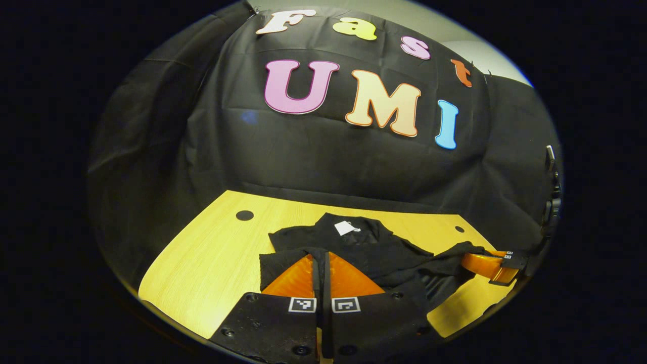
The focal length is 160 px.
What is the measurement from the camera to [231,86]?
498 millimetres

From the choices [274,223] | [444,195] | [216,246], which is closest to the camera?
[216,246]

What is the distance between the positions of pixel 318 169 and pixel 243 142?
34.1cm

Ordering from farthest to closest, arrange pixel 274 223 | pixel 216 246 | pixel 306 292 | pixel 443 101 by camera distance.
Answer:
pixel 443 101, pixel 274 223, pixel 216 246, pixel 306 292

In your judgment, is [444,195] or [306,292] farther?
[444,195]

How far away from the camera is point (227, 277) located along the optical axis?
20.1cm

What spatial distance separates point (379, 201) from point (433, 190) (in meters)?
0.337

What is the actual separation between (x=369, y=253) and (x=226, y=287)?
0.307m

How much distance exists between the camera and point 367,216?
0.512 m

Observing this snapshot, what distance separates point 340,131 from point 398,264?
1.797ft

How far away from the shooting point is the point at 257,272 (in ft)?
0.768

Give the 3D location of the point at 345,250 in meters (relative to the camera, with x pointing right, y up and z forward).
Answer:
(0.049, -0.169, 0.327)

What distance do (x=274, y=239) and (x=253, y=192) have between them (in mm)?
396

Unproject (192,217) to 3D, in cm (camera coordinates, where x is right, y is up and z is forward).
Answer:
(-63.1, -18.1, 56.4)

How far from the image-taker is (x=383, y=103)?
55.2 cm

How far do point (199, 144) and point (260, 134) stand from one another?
29.9 cm

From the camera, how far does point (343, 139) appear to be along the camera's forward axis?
2.004 feet

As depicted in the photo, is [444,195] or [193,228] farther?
[444,195]

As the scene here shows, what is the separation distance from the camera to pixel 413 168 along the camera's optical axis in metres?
0.661

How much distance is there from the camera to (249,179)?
63.8 centimetres

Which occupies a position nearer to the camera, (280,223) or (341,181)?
(280,223)

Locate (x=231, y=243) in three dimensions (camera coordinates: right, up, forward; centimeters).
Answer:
(-20.1, -14.8, 28.8)

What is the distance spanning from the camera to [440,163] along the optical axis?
0.649 m
